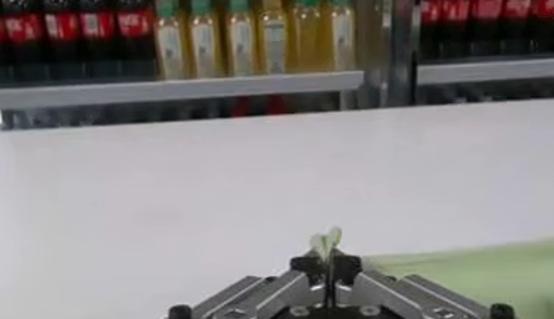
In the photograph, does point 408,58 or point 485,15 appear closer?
point 408,58

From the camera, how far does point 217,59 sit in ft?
3.338

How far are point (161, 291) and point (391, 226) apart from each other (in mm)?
164

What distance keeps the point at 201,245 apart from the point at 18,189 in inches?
7.55

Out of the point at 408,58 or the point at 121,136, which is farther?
the point at 408,58

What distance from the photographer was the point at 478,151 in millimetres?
465

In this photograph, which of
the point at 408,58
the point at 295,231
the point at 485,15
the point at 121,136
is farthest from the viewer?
the point at 485,15

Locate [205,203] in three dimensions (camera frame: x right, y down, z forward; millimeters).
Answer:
(-57, 34, 393)

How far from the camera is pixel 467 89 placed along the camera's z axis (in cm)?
128.2

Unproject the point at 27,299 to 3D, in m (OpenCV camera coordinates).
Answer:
(-0.147, 0.082, 0.294)

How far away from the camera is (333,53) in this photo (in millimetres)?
1037

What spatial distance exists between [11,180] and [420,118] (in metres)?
0.421

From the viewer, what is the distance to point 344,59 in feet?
3.400

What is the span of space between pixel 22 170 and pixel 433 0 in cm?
87.1

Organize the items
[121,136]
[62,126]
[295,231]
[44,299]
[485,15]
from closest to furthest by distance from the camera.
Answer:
[44,299]
[295,231]
[121,136]
[485,15]
[62,126]

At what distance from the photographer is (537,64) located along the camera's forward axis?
3.471ft

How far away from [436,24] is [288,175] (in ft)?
2.489

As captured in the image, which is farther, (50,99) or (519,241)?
(50,99)

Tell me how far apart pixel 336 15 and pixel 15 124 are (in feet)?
2.861

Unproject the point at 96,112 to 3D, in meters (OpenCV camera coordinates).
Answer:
(-0.445, -0.115, 1.214)

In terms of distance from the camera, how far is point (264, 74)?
1.039m

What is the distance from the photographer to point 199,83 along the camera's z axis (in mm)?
1005

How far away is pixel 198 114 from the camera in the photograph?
125.9cm
